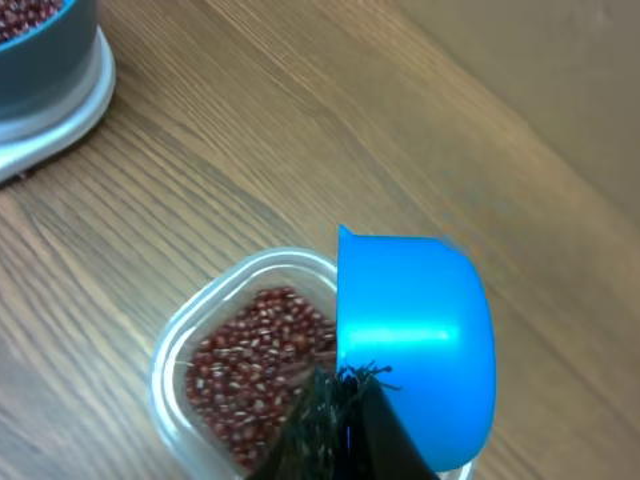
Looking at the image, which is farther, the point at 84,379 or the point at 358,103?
the point at 358,103

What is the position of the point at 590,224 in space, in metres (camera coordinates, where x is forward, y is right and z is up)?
(0.370, 0.243, 0.014)

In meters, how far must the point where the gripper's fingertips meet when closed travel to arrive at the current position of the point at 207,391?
0.15

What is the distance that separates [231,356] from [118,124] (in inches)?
7.74

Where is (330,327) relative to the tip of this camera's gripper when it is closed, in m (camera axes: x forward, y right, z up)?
(0.154, -0.001, -0.016)

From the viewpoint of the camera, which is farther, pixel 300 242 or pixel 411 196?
pixel 411 196

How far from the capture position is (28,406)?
24.8 cm

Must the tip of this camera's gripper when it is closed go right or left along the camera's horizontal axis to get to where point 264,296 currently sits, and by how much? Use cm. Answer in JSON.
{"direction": "left", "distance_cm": 3.8}

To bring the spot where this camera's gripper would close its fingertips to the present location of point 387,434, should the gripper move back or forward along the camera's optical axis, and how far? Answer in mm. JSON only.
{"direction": "back", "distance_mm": 30}

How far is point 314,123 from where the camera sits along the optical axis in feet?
1.17

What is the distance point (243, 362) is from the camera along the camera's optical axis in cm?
23.5

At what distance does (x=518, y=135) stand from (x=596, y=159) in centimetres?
7.4

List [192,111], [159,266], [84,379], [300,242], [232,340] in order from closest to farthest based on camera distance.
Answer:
[232,340]
[84,379]
[159,266]
[300,242]
[192,111]

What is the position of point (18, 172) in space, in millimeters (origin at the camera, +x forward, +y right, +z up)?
(292, -194, 43)

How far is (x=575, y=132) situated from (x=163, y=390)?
15.34 inches

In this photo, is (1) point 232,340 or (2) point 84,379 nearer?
(1) point 232,340

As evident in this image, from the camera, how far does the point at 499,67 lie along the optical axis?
394mm

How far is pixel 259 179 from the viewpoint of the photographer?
1.072 ft

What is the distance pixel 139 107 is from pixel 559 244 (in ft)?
1.17

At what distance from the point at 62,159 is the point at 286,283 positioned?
186 mm

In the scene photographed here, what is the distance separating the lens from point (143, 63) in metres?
0.35

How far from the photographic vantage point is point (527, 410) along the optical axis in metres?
0.29

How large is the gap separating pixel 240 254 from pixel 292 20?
0.758ft

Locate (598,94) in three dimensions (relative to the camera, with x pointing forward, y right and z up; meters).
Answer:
(0.344, 0.234, 0.123)

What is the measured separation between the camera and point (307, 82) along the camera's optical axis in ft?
1.22

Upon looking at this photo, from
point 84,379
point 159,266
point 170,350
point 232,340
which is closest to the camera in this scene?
point 170,350

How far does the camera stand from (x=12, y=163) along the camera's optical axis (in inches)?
10.97
